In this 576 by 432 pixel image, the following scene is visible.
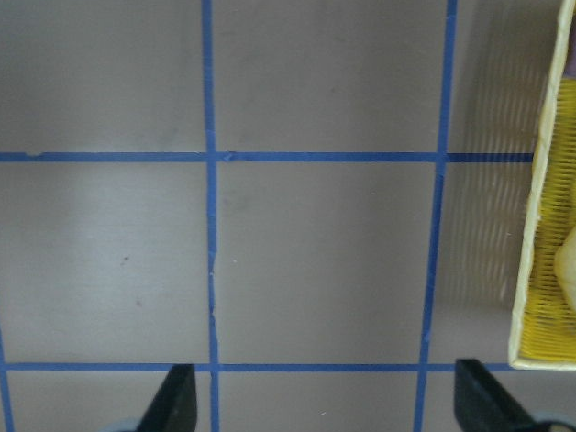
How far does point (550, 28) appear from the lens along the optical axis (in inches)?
16.33

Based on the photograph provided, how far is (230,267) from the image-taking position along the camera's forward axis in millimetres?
465

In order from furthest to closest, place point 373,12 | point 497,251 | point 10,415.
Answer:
point 10,415, point 497,251, point 373,12

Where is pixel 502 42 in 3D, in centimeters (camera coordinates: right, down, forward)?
(21.1, -17.1, 41.8)

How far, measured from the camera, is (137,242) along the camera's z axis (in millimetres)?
459

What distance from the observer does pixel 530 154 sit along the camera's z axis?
43.9 centimetres

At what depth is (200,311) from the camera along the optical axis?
47.5 cm

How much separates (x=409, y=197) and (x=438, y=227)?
47 millimetres

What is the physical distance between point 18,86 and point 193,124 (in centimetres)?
17.8

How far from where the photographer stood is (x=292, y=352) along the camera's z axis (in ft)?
1.591

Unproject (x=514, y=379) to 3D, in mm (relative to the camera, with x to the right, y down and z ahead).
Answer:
(263, 190, 492)

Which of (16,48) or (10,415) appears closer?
(16,48)

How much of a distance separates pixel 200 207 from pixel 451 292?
289 mm

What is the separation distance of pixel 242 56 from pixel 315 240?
20.2cm

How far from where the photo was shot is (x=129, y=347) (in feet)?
1.588

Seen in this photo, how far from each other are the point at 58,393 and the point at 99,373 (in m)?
0.057

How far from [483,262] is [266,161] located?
0.852 ft

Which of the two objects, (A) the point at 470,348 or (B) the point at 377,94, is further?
(A) the point at 470,348

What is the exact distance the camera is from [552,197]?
1.450ft

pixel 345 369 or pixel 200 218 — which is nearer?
pixel 200 218

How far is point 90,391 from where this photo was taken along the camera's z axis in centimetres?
49.6

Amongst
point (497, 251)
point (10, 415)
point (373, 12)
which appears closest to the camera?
point (373, 12)

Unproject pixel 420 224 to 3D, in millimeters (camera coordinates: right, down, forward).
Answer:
(142, 9, 455)
